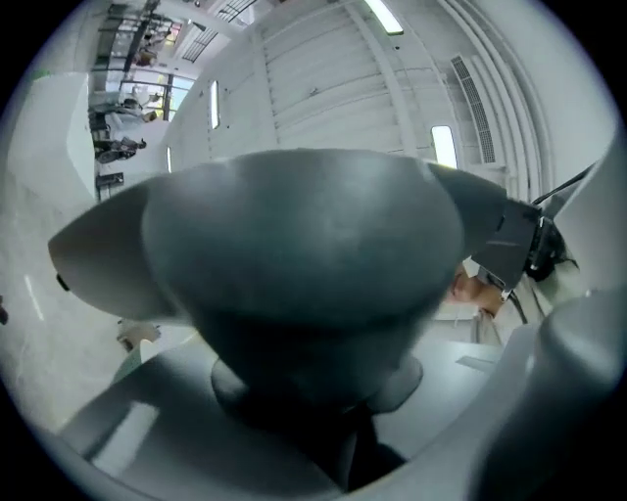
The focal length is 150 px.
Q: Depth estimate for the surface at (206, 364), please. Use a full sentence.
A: In camera coordinates, the surface at (206, 364) has a depth of 57.9 inches.
